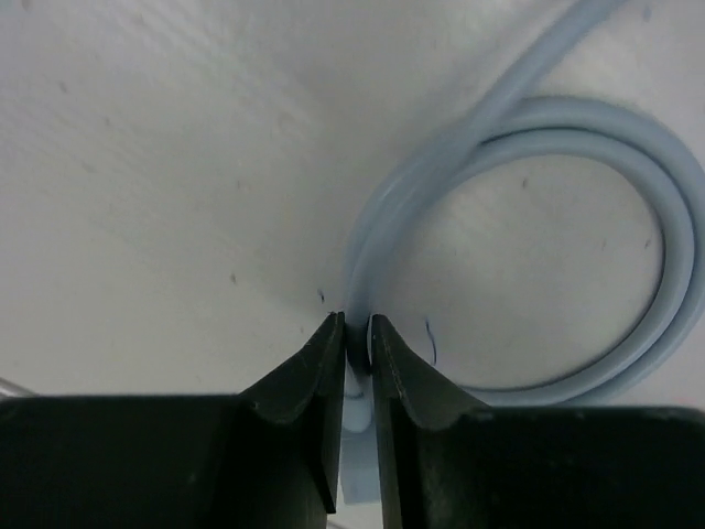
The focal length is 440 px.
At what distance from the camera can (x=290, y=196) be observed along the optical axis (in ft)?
0.45

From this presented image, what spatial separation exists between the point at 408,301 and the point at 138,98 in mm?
105

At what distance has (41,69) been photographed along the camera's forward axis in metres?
0.12

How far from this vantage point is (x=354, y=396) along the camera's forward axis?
16.2cm

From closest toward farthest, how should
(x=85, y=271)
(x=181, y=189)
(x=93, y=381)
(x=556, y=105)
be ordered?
(x=556, y=105) → (x=181, y=189) → (x=85, y=271) → (x=93, y=381)

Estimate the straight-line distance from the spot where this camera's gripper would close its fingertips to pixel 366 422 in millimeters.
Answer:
44

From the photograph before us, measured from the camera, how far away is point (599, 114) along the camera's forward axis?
0.372 feet

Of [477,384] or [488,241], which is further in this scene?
[477,384]

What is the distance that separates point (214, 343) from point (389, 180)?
0.10 meters

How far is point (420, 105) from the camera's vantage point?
0.389 feet

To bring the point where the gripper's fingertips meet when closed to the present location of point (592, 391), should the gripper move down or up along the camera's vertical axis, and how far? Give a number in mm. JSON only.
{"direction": "down", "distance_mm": 29}

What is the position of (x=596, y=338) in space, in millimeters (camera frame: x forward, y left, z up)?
(157, -86, -25)

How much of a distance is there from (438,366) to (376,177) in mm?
80

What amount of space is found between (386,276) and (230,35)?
0.275 feet

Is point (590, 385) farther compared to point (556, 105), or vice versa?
point (590, 385)

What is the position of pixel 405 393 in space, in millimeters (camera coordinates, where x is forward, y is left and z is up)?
(79, -8, -22)

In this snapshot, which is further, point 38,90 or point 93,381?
point 93,381

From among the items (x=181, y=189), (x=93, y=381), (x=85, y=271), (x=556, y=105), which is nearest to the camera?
(x=556, y=105)

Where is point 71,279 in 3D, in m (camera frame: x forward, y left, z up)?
(0.160, 0.109, -0.003)

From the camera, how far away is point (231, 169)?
0.434 feet

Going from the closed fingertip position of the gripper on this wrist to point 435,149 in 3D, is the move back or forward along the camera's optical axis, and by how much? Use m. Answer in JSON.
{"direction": "back", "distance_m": 0.027}

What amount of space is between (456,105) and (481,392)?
0.11 m

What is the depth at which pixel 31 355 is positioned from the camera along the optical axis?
0.18m

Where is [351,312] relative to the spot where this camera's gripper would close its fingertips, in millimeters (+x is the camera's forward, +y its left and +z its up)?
(1, 2, 4)

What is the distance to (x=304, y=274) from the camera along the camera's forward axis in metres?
0.15

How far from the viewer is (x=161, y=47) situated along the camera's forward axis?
0.12m
